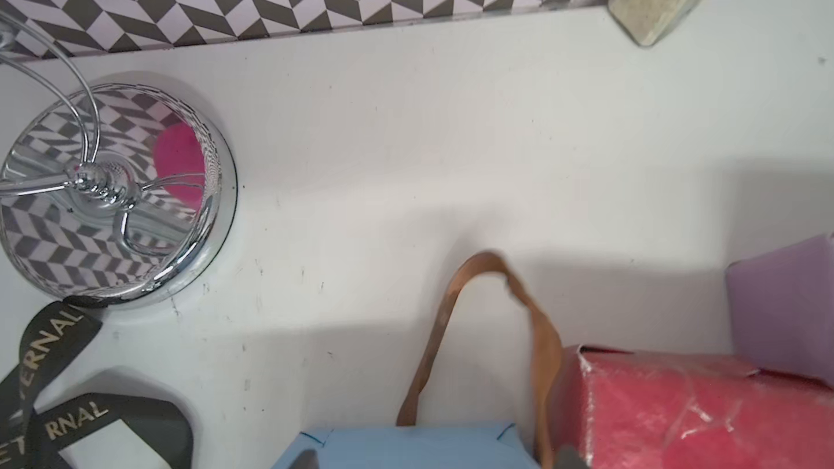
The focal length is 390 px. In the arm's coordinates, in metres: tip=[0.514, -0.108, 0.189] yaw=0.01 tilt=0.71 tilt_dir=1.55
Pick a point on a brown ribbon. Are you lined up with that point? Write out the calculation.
Brown ribbon: at (486, 262)
Going straight down, the gripper lands at: (397, 372)
Error right in the picture ≈ 0.064 m
Error up in the picture ≈ 0.070 m
Picture right, in the arm's axes = (cos(yaw), sin(yaw)) = (cos(0.01), sin(0.01)) = (1.000, 0.010)
Picture up, in the arm's axes = (-sin(yaw), cos(yaw)) = (-0.010, 1.000)
Move = error right × picture right + error up × picture up = 0.064 × (1.000, 0.010) + 0.070 × (-0.010, 1.000) = (0.063, 0.071) m
Target = tip + move = (0.514, -0.108) + (0.063, 0.071) = (0.577, -0.037) m
Distance to move = √(0.063² + 0.071²) = 0.095 m
Lined up (within 0.02 m)? 0.095 ≥ 0.02, so no
